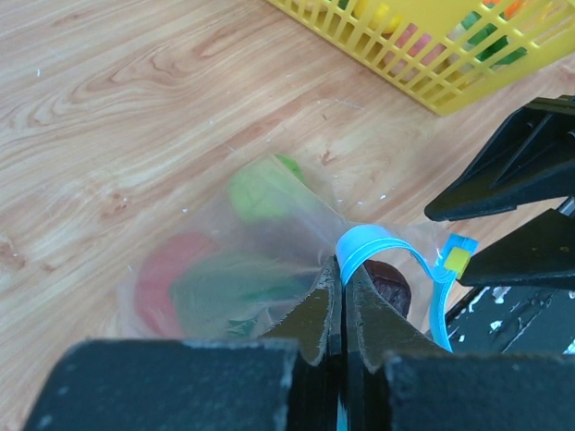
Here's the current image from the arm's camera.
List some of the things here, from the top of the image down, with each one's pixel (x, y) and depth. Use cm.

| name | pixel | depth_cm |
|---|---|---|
| green toy | [473, 18] | 31.2 |
| green toy | [256, 192] | 38.1 |
| green toy | [236, 295] | 34.8 |
| red toy | [153, 305] | 34.5 |

